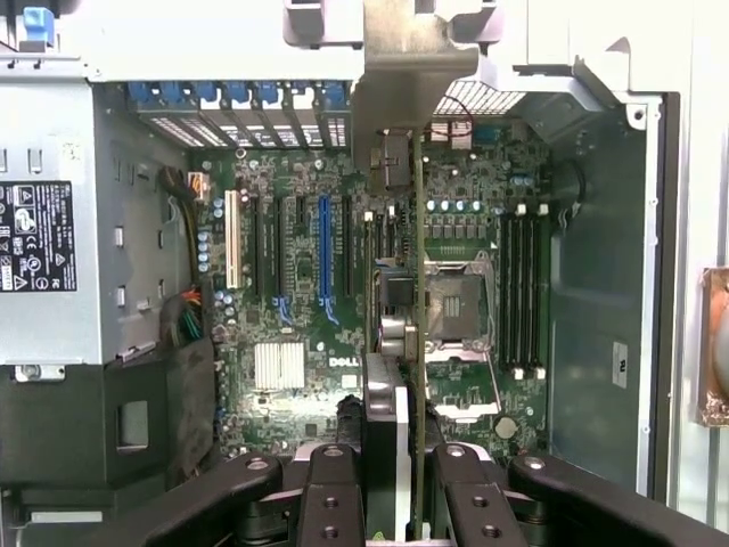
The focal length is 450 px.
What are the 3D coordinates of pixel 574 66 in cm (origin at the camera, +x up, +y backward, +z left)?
(12.9, -27.0, -12.8)

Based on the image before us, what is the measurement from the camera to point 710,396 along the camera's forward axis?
0.436 metres

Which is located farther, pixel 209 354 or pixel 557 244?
pixel 557 244

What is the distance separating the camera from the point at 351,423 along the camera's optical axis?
0.437ft

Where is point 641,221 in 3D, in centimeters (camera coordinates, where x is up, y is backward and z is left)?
(3.4, -26.8, -16.8)

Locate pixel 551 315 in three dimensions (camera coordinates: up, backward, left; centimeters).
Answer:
(-3.3, -41.0, -17.3)

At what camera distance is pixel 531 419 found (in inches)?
16.46

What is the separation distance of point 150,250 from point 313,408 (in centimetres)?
19.7

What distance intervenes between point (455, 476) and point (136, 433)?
256 mm

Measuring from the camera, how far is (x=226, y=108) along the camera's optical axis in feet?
0.967

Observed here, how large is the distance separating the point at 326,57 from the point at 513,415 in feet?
1.121

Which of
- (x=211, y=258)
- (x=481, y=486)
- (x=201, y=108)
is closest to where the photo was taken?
(x=481, y=486)

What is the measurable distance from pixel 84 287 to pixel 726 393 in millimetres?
557

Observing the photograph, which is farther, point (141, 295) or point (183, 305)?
point (183, 305)

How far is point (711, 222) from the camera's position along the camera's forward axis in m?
0.437

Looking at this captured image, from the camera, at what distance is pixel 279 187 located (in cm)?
40.4

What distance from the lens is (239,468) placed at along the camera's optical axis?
0.096 metres

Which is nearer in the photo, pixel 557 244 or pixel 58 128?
pixel 58 128

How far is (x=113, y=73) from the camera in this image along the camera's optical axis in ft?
0.822

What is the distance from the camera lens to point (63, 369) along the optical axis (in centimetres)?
26.0

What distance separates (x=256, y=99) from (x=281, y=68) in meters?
0.046

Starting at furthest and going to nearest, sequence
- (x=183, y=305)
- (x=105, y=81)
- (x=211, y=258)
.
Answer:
(x=211, y=258), (x=183, y=305), (x=105, y=81)

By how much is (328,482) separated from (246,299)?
1.089 ft
